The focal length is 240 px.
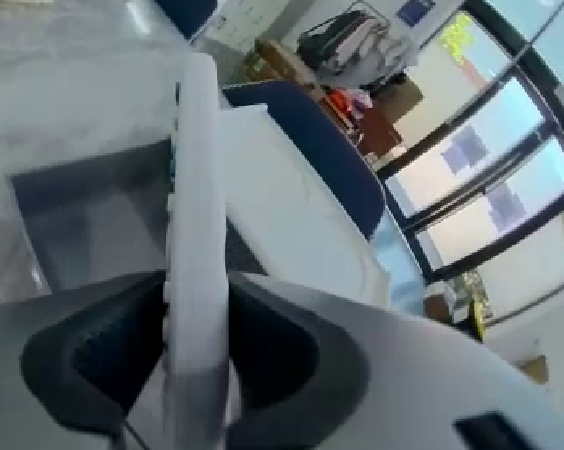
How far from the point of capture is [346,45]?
2484 mm

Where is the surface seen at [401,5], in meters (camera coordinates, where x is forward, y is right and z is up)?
(2.375, 1.771, 2.529)

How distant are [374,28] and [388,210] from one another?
2.370 meters

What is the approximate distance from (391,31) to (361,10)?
50.6cm

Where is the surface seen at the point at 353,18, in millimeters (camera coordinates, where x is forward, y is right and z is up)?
(2388, 1056, 2340)

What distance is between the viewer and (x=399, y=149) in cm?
325.8

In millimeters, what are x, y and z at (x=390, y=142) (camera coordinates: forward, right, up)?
(2772, 1271, 859)

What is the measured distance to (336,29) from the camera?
98.38 inches

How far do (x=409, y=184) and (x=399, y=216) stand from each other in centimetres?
45.6

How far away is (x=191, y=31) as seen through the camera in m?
0.391

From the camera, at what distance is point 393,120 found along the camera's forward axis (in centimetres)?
294.0

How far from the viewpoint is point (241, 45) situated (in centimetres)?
306.0

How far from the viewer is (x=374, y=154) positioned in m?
2.907

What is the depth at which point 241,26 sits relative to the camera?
2.946 metres

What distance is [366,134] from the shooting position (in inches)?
111.39
